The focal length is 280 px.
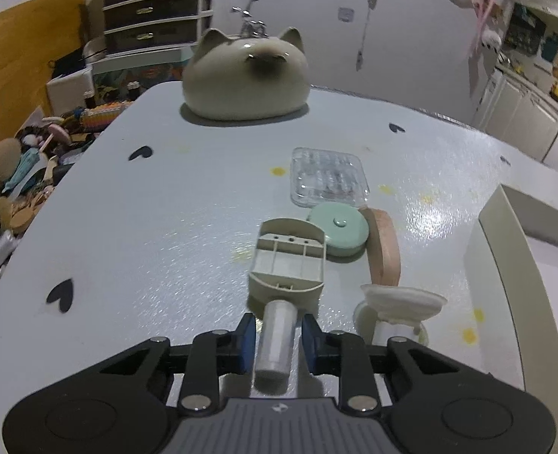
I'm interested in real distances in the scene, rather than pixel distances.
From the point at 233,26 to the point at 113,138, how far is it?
80.4 cm

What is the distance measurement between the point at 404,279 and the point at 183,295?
0.162m

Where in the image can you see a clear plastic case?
(327,177)

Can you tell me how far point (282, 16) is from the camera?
79.4 cm

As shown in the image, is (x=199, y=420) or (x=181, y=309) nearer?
(x=199, y=420)

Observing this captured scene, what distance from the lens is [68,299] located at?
0.525ft

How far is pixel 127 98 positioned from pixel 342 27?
75.6 centimetres

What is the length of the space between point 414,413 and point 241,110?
1.117 ft

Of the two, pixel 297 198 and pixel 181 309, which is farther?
pixel 297 198

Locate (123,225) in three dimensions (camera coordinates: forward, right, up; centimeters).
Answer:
(21.1, -13.0, 0.4)

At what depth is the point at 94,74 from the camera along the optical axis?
657 mm

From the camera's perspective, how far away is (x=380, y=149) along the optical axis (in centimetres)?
32.9

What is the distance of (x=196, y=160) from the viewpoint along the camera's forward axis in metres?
0.276

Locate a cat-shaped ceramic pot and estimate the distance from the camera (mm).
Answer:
(245, 81), 298 mm

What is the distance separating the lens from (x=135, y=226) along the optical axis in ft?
0.696

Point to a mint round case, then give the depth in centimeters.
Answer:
(340,224), 21.5 centimeters

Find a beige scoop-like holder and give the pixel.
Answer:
(287, 260)

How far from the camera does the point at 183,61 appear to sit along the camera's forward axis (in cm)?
67.3

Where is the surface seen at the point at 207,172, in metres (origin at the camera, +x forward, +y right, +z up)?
(0.265, -0.069, 0.053)

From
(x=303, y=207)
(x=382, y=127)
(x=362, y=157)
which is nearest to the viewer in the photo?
(x=303, y=207)

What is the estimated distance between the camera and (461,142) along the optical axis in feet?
1.319
